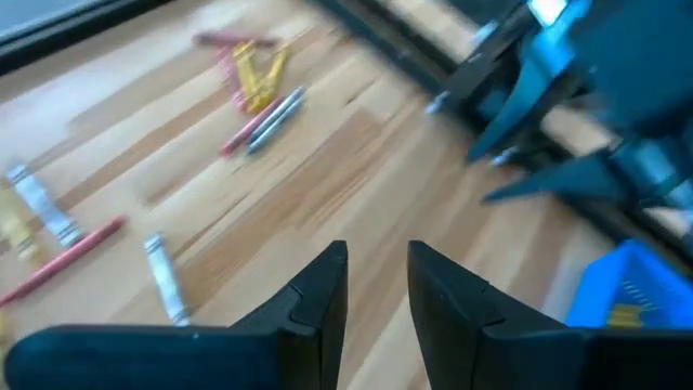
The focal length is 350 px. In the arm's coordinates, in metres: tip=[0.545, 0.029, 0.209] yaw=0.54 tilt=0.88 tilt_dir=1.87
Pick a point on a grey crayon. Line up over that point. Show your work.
Grey crayon: pixel (164, 278)
Going straight down, the gripper lands at: (288, 339)
Offset right in the image ≈ -0.103 m
Offset up in the image ≈ 0.040 m
Image right, in the arm's axes = (cos(yaw), sin(yaw)) = (cos(0.54), sin(0.54)) = (0.858, 0.514)
Image up, in the arm's axes = (-sin(yaw), cos(yaw)) = (-0.514, 0.858)
Move = offset right * image right + offset up * image up = -0.103 * (0.858, 0.514) + 0.040 * (-0.514, 0.858) = (-0.109, -0.019) m
Goal = tip + move = (0.545, 0.029) + (-0.109, -0.019) = (0.436, 0.010) m
Distance to move = sqrt((-0.109)^2 + (-0.019)^2) = 0.111 m
Lined up to begin with (within 0.02 m)? 0.111 >= 0.02, so no
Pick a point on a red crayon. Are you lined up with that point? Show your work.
Red crayon: pixel (65, 260)
Going straight down, the gripper lands at: (288, 339)
Offset right in the image ≈ -0.174 m
Offset up in the image ≈ 0.047 m
Image right, in the arm's axes = (cos(yaw), sin(yaw)) = (cos(0.54), sin(0.54)) = (0.858, 0.514)
Image up, in the arm's axes = (-sin(yaw), cos(yaw)) = (-0.514, 0.858)
Move = offset right * image right + offset up * image up = -0.174 * (0.858, 0.514) + 0.047 * (-0.514, 0.858) = (-0.173, -0.049) m
Goal = tip + move = (0.545, 0.029) + (-0.173, -0.049) = (0.372, -0.020) m
Distance to move = sqrt((-0.173)^2 + (-0.049)^2) = 0.180 m
Lined up (within 0.02 m)? 0.180 >= 0.02, so no
